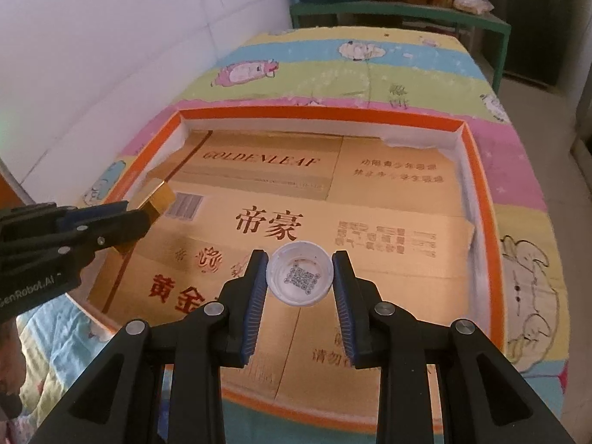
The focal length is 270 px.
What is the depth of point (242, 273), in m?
0.165
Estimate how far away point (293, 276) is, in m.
0.120
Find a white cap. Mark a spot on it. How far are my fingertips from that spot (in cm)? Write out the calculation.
Where the fingertips would meet: at (305, 262), depth ≈ 12.9 cm
White cap: at (300, 268), depth ≈ 12.2 cm
Forward = object depth − fingertip depth = 12.2 − 12.9 = -0.7 cm
Right of the fingertips ≈ -0.2 cm
Down from the fingertips ≈ 0.1 cm
Straight-line distance = √(forward² + right² + down²) = √((-0.7)² + (-0.2)² + 0.1²) = 0.7 cm
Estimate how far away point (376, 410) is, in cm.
10.0
